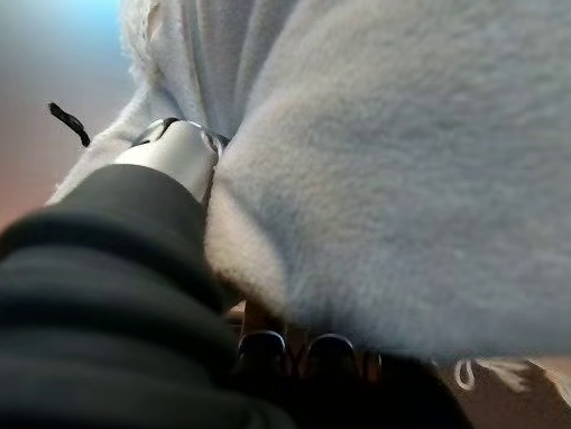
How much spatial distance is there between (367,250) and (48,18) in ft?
2.814

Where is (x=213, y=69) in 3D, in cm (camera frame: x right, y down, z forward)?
(-2.1, -4.3, 10.2)

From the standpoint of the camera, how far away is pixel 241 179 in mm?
78

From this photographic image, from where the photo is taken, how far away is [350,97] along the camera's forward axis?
6.3 cm

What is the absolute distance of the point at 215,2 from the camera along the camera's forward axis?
0.299 feet

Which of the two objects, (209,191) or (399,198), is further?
(209,191)

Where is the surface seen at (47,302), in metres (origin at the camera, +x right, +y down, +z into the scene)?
(-0.030, 0.011, 0.046)

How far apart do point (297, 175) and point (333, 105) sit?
0.015 meters

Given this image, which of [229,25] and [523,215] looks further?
[229,25]

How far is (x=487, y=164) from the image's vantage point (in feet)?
0.176

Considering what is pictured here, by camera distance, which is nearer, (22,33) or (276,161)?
(276,161)

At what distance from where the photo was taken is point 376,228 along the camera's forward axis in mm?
63

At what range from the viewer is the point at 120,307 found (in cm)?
4.8

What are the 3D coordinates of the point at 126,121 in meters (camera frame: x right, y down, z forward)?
(-0.061, -0.036, 0.135)

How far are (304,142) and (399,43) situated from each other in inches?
0.93

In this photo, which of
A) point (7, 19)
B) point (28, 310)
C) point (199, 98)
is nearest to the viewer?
point (28, 310)

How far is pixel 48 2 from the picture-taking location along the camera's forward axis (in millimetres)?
663

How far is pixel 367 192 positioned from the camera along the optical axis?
6.3 cm

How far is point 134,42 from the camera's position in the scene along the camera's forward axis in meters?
0.133

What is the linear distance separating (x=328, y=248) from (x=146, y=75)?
0.364ft

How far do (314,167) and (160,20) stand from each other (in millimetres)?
90

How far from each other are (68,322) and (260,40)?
0.236 ft

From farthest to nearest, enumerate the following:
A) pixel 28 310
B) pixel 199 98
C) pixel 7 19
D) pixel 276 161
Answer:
pixel 7 19 > pixel 199 98 > pixel 276 161 > pixel 28 310
